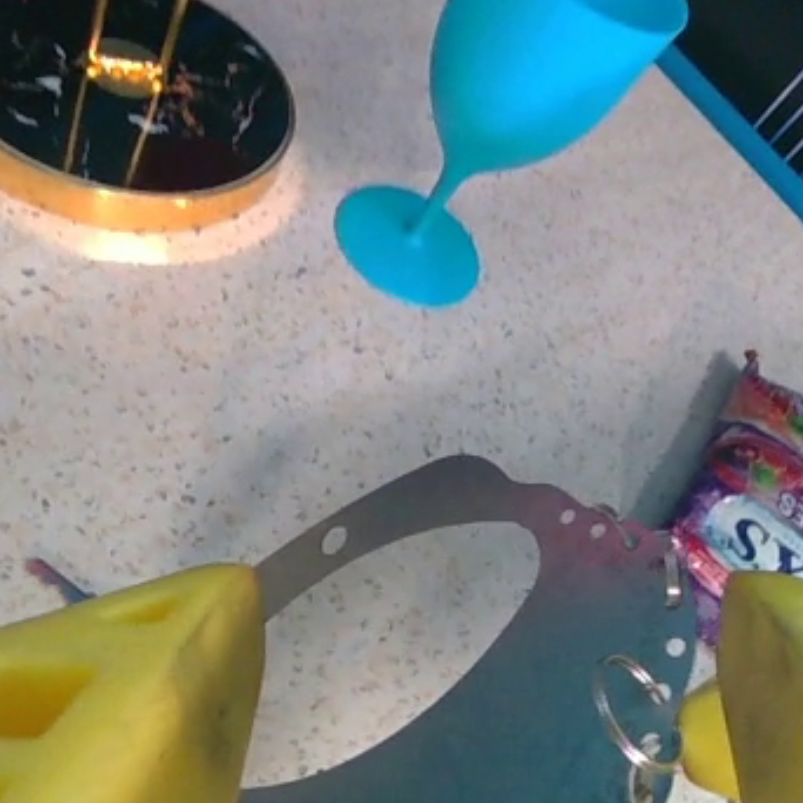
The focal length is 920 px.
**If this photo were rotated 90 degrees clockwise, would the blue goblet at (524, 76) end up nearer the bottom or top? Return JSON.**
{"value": "bottom"}

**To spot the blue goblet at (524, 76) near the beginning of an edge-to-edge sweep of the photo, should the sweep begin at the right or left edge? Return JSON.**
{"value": "right"}

